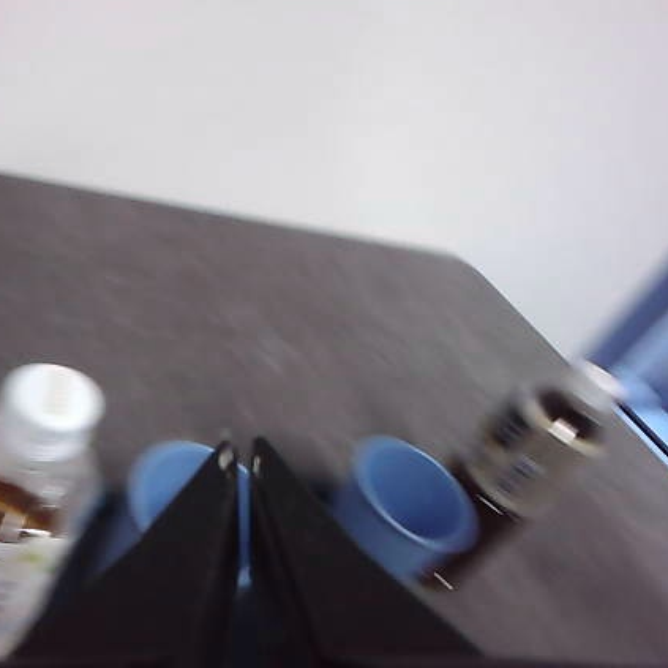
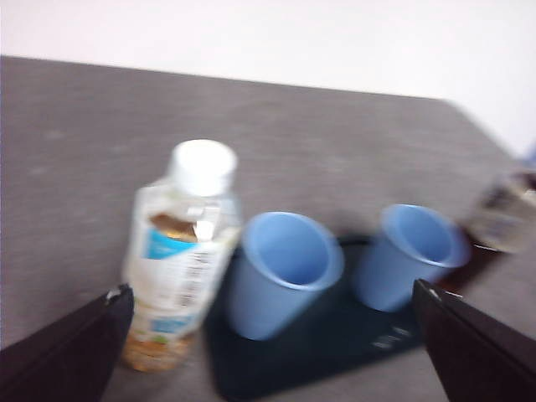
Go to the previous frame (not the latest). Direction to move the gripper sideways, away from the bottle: left.
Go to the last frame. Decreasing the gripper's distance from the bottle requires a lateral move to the left.
